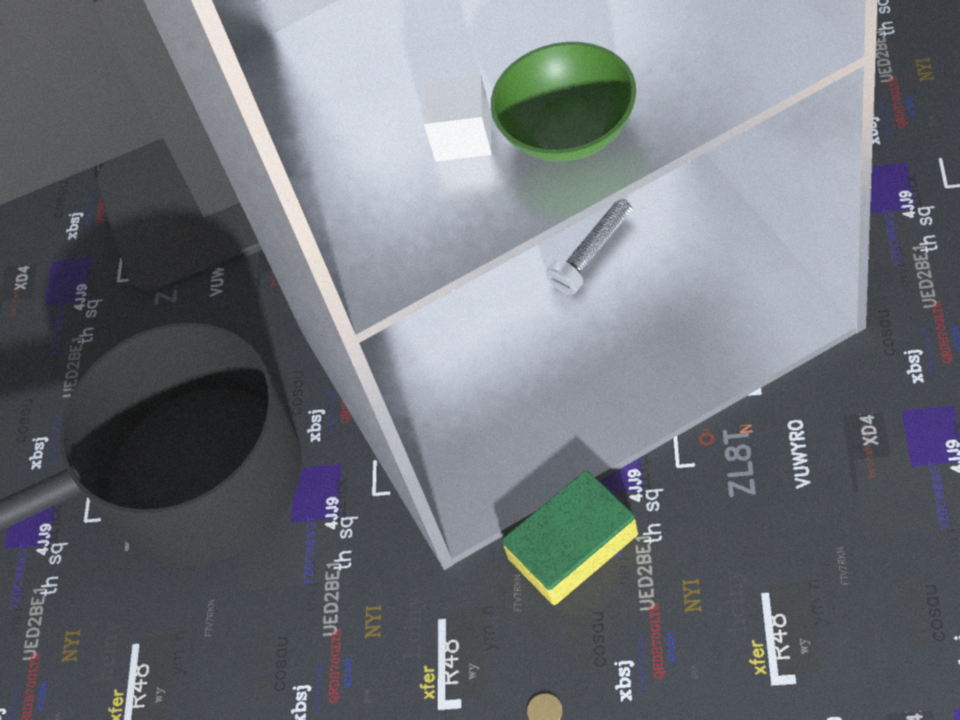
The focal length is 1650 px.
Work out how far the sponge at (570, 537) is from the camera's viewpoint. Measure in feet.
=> Close to 4.0 ft.
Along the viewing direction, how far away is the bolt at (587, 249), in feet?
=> 4.5 ft, roughly.
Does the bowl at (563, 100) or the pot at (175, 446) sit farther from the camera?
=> My answer is the pot.
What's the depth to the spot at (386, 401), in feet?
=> Estimated at 4.4 ft.
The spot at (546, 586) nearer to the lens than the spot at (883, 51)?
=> Yes.
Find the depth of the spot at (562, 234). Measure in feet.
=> Maybe 4.6 ft.
